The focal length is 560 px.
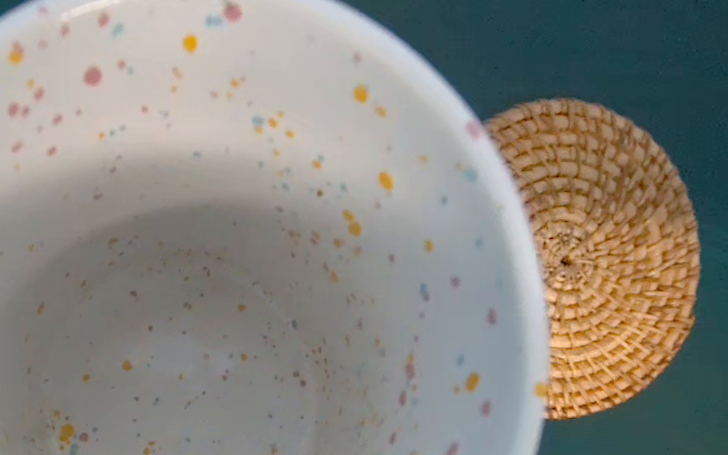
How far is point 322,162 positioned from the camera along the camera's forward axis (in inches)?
3.65

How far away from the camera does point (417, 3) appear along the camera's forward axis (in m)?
0.23

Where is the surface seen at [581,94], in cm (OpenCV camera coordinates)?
(7.2, -4.1, 24.9)

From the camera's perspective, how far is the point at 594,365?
230 mm

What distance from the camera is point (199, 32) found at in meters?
0.08

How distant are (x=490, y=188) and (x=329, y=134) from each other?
0.02m

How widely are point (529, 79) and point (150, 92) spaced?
0.602 feet

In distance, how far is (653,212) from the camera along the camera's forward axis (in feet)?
0.81

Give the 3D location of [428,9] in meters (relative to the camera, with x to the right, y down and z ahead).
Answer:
(0.018, -0.068, 0.233)

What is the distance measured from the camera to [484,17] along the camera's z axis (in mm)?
240

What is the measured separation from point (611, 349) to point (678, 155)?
0.237 feet

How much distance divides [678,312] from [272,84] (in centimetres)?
20.9

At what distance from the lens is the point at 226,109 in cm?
8.8

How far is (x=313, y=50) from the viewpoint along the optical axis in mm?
80

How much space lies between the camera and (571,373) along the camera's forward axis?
0.745ft

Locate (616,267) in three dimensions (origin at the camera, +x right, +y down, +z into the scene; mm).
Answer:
(86, 17, 240)

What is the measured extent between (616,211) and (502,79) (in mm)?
61
